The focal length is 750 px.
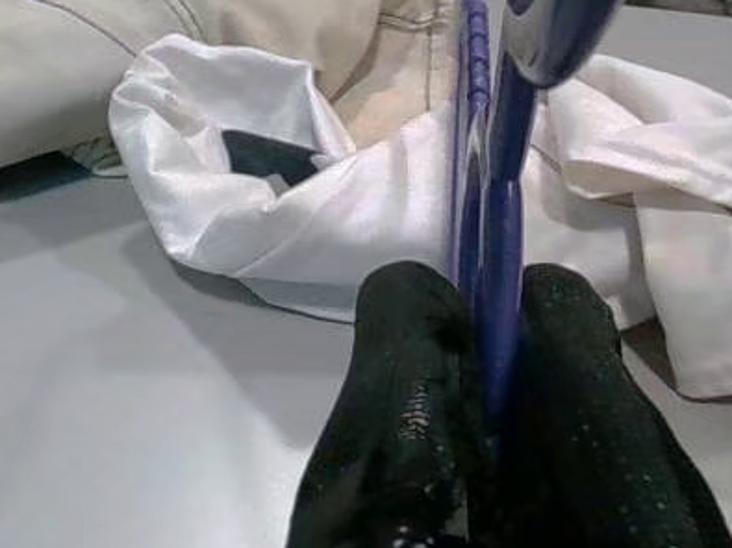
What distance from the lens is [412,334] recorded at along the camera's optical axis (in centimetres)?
7.6

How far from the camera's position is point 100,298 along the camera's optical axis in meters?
0.287

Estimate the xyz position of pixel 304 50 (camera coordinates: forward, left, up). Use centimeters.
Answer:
(39.2, 3.2, 11.8)

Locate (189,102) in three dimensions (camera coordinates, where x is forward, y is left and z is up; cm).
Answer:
(33.0, 7.7, 7.5)

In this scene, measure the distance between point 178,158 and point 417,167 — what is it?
110 mm

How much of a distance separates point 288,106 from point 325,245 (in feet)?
0.334

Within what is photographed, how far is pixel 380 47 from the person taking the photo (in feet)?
1.419

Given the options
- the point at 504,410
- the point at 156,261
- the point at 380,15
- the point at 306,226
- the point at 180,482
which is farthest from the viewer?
the point at 380,15

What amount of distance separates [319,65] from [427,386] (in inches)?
13.99

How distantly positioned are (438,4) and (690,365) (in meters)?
0.296

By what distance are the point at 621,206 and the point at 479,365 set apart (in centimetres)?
19.0

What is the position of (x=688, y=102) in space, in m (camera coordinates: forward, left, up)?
(0.245, -0.110, 0.058)

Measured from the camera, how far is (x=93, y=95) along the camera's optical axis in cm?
33.9

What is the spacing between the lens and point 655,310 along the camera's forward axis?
0.257 metres

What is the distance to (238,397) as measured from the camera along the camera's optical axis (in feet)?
0.794

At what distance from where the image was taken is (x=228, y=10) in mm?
367

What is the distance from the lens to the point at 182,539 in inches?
7.85

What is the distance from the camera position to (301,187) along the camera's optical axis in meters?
0.253

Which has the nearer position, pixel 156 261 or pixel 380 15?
pixel 156 261

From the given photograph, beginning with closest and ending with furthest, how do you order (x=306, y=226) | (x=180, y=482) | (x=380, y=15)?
(x=180, y=482), (x=306, y=226), (x=380, y=15)

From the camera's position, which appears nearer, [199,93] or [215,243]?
[215,243]

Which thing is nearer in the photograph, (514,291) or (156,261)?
(514,291)

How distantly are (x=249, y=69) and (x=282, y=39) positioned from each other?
53 mm
